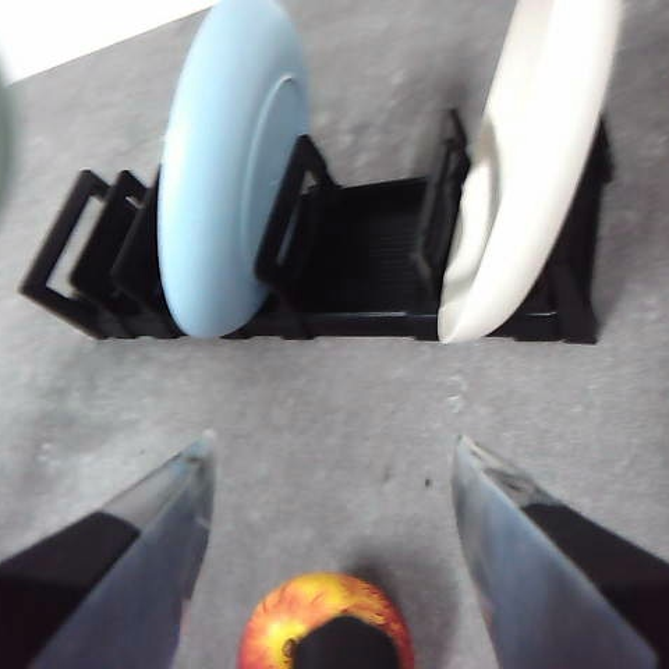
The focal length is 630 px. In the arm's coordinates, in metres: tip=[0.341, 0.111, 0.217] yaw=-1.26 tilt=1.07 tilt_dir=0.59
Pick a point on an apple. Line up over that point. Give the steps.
Apple: at (307, 600)
Where the gripper would land: (530, 635)
Error right in the picture ≈ -0.080 m
Error up in the picture ≈ 0.009 m
Picture right, in the arm's axes = (cos(yaw), sin(yaw)) = (cos(-1.26), sin(-1.26)) = (0.306, -0.952)
Picture up, in the arm's axes = (-sin(yaw), cos(yaw)) = (0.952, 0.306)
Move = error right · picture right + error up · picture up = -0.080 · (0.306, -0.952) + 0.009 · (0.952, 0.306) = (-0.016, 0.079) m
Target = tip + move = (0.341, 0.111) + (-0.016, 0.079) = (0.325, 0.190) m
Distance to move = √((-0.016)² + 0.079²) = 0.081 m
Lined up already (within 0.02 m)? 0.081 ≥ 0.02, so no
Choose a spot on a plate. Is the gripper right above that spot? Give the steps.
Plate: at (239, 114)
Where the gripper would land: (530, 635)
Error right in the picture ≈ -0.065 m
Error up in the picture ≈ 0.196 m
Picture right, in the arm's axes = (cos(yaw), sin(yaw)) = (cos(-1.26), sin(-1.26)) = (0.306, -0.952)
Picture up, in the arm's axes = (-sin(yaw), cos(yaw)) = (0.952, 0.306)
Move = error right · picture right + error up · picture up = -0.065 · (0.306, -0.952) + 0.196 · (0.952, 0.306) = (0.167, 0.122) m
Target = tip + move = (0.341, 0.111) + (0.167, 0.122) = (0.508, 0.233) m
Distance to move = √(0.167² + 0.122²) = 0.207 m
Lined up (within 0.02 m)? 0.207 ≥ 0.02, so no
